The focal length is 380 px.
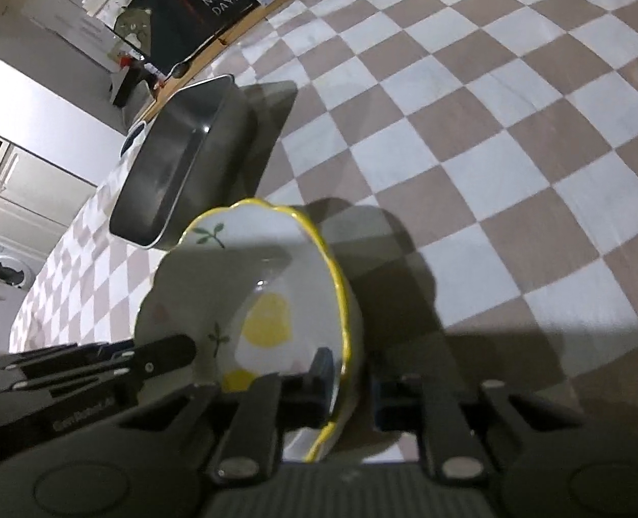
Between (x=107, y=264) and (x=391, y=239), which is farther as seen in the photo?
(x=107, y=264)

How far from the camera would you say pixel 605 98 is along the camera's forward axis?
0.135 meters

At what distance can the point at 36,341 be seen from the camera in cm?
45.1

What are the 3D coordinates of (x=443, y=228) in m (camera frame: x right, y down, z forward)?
(0.057, -0.014, 0.166)

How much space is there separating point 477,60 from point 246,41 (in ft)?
0.811

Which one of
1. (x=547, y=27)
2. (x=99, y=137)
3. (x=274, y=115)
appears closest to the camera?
(x=547, y=27)

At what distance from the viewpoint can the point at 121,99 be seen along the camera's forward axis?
71.99 inches

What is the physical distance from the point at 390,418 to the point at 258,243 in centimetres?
11.7

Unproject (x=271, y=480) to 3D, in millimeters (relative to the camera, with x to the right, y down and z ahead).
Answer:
(-8, 35, 53)

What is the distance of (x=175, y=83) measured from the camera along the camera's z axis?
170.8 cm

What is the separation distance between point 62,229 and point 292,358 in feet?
8.930

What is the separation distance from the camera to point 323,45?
0.872ft

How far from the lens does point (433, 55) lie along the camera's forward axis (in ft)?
0.666

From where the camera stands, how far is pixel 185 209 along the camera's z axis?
230 millimetres

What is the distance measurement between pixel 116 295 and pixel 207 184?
0.537 ft

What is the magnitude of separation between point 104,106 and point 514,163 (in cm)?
221.2

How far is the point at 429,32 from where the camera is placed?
21.2cm

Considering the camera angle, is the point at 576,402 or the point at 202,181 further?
the point at 202,181

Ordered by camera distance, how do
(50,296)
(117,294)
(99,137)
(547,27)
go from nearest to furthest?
(547,27) → (117,294) → (50,296) → (99,137)

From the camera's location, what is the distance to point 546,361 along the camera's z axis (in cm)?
12.3

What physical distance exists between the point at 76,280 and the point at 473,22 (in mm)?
477

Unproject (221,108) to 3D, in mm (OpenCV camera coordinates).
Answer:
(-66, -99, 231)

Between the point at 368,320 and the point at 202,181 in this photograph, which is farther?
the point at 202,181
